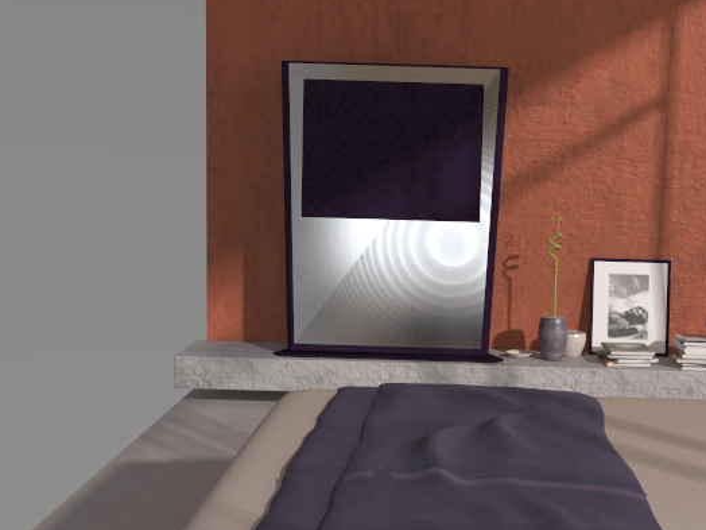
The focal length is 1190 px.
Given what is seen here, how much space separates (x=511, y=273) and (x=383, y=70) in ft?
4.52

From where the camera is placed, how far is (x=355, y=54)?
6.87 m

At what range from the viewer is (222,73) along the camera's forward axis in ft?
22.8

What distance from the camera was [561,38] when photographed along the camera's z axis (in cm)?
676

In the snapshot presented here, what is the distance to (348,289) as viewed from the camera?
6515 mm

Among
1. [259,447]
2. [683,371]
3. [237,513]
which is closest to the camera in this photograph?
[237,513]

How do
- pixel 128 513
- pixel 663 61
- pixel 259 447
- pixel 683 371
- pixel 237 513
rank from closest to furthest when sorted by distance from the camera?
pixel 237 513, pixel 259 447, pixel 128 513, pixel 683 371, pixel 663 61

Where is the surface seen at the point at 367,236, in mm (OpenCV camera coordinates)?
(79, -151, 6498)

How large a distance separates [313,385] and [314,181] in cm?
109

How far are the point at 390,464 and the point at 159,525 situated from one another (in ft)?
5.66

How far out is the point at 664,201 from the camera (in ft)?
22.3

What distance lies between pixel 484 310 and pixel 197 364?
158 centimetres

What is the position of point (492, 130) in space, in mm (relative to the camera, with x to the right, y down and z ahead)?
(750, -721, 6432)

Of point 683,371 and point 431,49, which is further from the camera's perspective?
point 431,49

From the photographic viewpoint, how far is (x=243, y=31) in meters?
6.91

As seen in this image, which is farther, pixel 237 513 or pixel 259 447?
pixel 259 447

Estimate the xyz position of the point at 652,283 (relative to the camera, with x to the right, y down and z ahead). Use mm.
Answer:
(1729, 105, 6795)

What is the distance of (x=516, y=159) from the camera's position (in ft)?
22.4

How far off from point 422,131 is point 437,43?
647 millimetres

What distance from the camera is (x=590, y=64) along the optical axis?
22.2 feet

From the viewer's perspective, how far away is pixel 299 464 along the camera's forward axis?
2979mm

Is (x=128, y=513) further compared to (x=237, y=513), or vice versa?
(x=128, y=513)

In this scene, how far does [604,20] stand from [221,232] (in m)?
2.49
